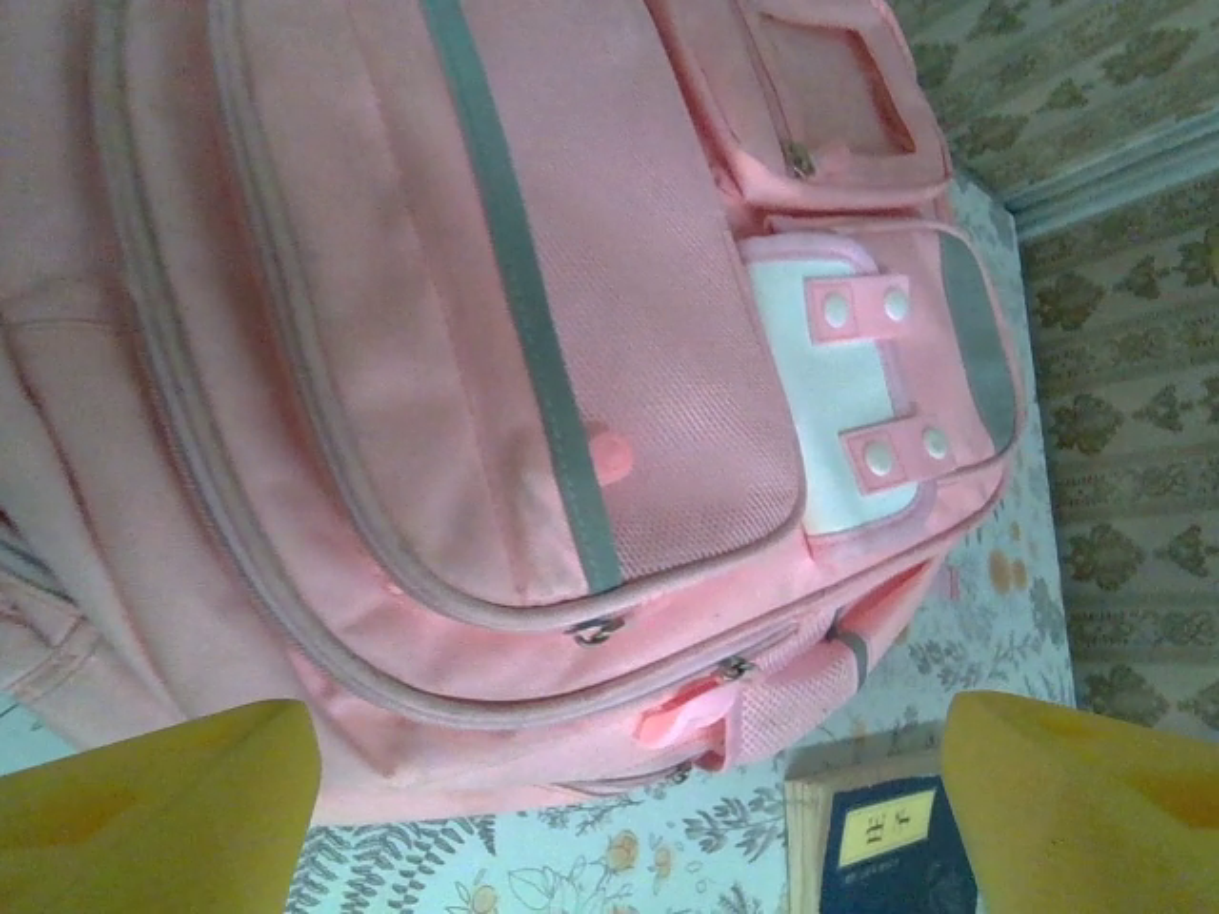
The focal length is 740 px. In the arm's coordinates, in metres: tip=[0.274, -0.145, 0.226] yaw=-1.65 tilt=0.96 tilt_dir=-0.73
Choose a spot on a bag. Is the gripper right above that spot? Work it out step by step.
Bag: pixel (515, 389)
Spot straight below the gripper: (356, 702)
Gap right in the image ≈ 0.030 m
Gap up in the image ≈ 0.075 m
Image right, in the arm's axes = (cos(yaw), sin(yaw)) = (cos(-1.65), sin(-1.65)) = (-0.079, -0.997)
Image up, in the arm's axes = (-sin(yaw), cos(yaw)) = (0.997, -0.079)
Move = gap right * image right + gap up * image up = 0.030 * (-0.079, -0.997) + 0.075 * (0.997, -0.079) = (0.072, -0.036) m
New position = tip + move = (0.274, -0.145) + (0.072, -0.036) = (0.346, -0.181) m
Length of the move = sqrt(0.072^2 + (-0.036)^2) = 0.080 m
Lined up (within 0.02 m)? 0.080 >= 0.02, so no
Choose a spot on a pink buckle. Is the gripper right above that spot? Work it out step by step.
Pink buckle: pixel (848, 305)
Spot straight below the gripper: (356, 702)
Gap right in the image ≈ 0.172 m
Gap up in the image ≈ 0.138 m
Image right, in the arm's axes = (cos(yaw), sin(yaw)) = (cos(-1.65), sin(-1.65)) = (-0.079, -0.997)
Image up, in the arm's axes = (-sin(yaw), cos(yaw)) = (0.997, -0.079)
Move = gap right * image right + gap up * image up = 0.172 * (-0.079, -0.997) + 0.138 * (0.997, -0.079) = (0.124, -0.182) m
New position = tip + move = (0.274, -0.145) + (0.124, -0.182) = (0.398, -0.327) m
Length of the move = sqrt(0.124^2 + (-0.182)^2) = 0.220 m
Lined up (within 0.02 m)? 0.220 >= 0.02, so no
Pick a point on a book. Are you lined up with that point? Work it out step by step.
Book: pixel (873, 838)
Spot straight below the gripper: (356, 702)
Gap right in the image ≈ 0.346 m
Gap up in the image ≈ -0.096 m
Image right, in the arm's axes = (cos(yaw), sin(yaw)) = (cos(-1.65), sin(-1.65)) = (-0.079, -0.997)
Image up, in the arm's axes = (-sin(yaw), cos(yaw)) = (0.997, -0.079)
Move = gap right * image right + gap up * image up = 0.346 * (-0.079, -0.997) + (-0.096) * (0.997, -0.079) = (-0.123, -0.337) m
New position = tip + move = (0.274, -0.145) + (-0.123, -0.337) = (0.151, -0.482) m
Length of the move = sqrt((-0.123)^2 + (-0.337)^2) = 0.359 m
Lined up (within 0.02 m)? 0.359 >= 0.02, so no
